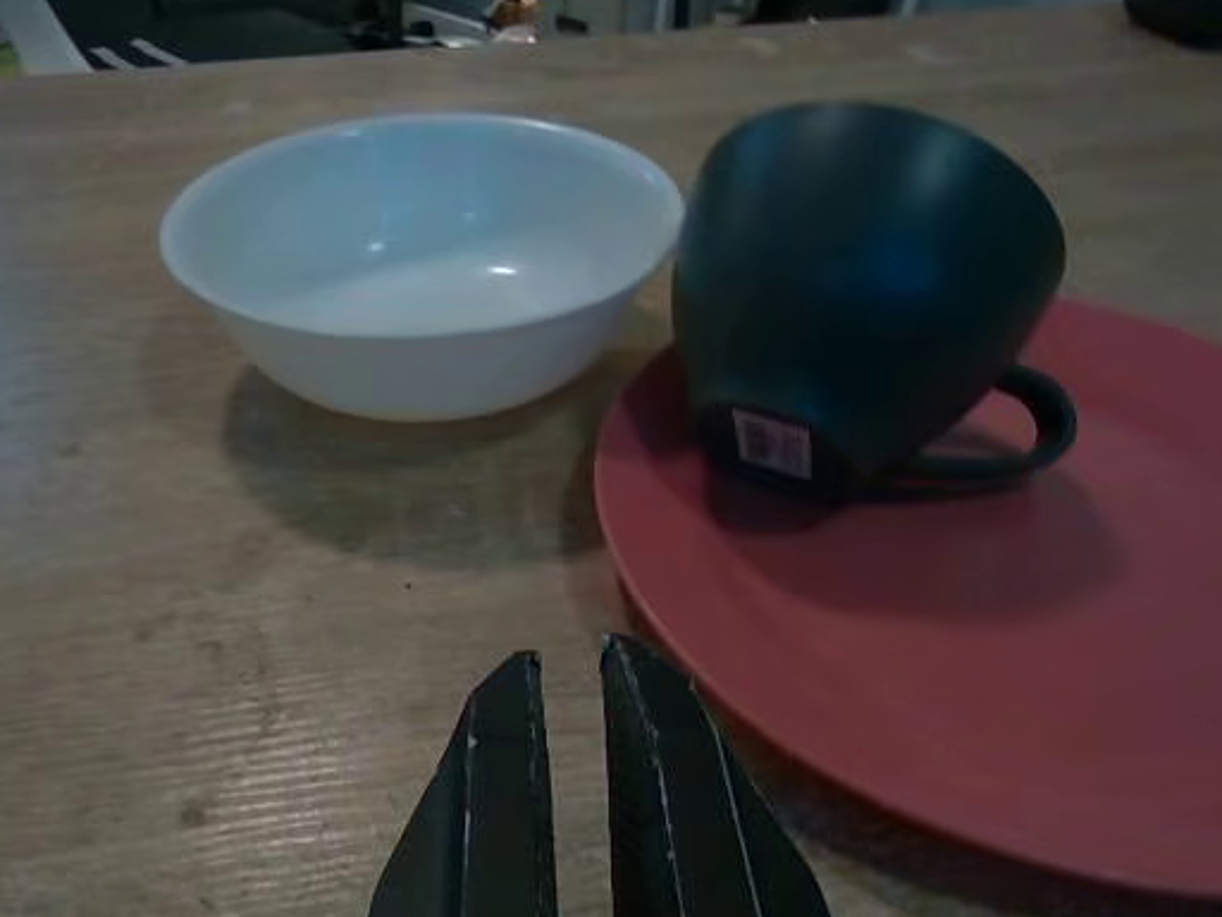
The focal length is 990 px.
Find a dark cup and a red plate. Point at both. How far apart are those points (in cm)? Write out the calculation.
Dark cup: at (865, 340), depth ≈ 20.7 cm
Red plate: at (1015, 669), depth ≈ 20.8 cm
Gap in the image plane ≈ 7.7 cm
Depth gap = 20.8 - 20.7 = 0.1 cm
Total distance = sqrt(gap in the image plane^2 + depth gap^2) = sqrt(7.7^2 + 0.1^2) = 7.7 cm
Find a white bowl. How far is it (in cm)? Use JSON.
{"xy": [416, 268], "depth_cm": 33.6}
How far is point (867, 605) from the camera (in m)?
0.223
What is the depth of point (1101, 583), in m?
0.227
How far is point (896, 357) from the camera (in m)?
0.208
